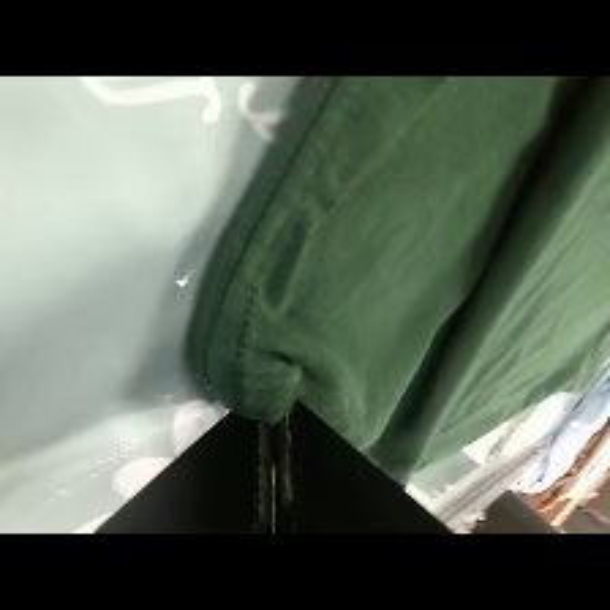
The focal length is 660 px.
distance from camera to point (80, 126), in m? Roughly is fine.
0.10

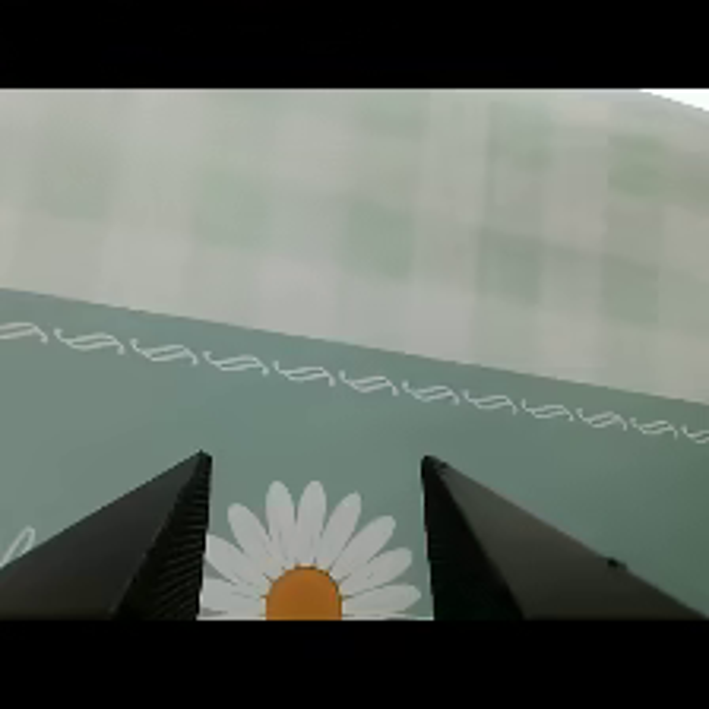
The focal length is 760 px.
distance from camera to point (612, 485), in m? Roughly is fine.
0.42

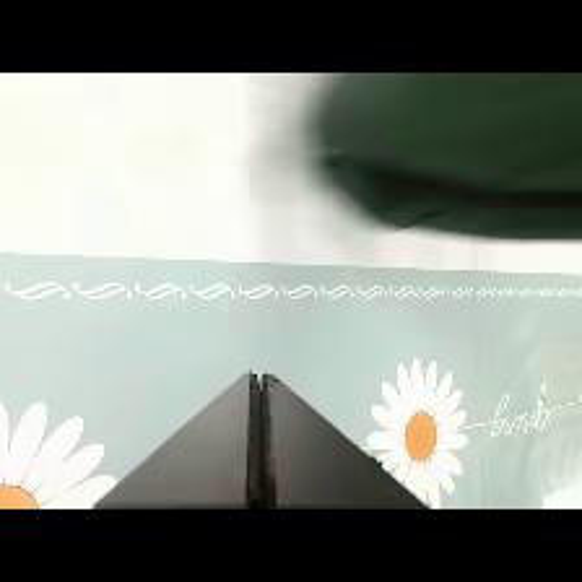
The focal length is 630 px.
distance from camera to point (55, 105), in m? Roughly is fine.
0.33

